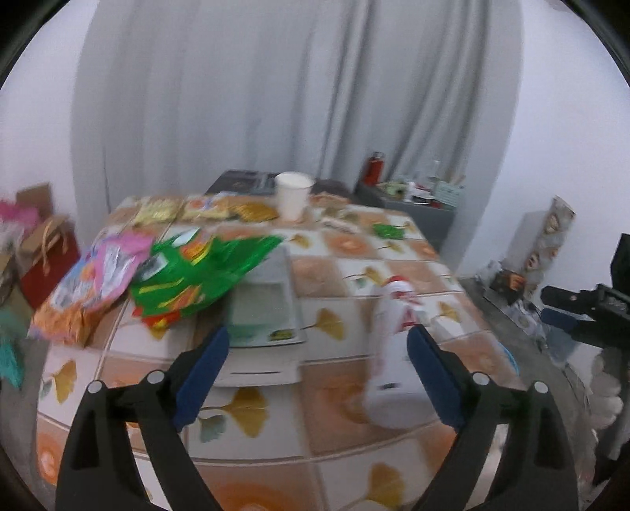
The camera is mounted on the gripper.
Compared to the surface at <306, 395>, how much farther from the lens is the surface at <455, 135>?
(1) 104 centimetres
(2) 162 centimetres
(1)
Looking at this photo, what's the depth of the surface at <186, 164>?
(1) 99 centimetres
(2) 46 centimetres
(1)
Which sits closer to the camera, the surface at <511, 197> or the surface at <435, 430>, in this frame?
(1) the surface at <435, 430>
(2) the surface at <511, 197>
(1)
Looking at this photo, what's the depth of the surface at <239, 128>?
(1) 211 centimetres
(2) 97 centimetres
(2)
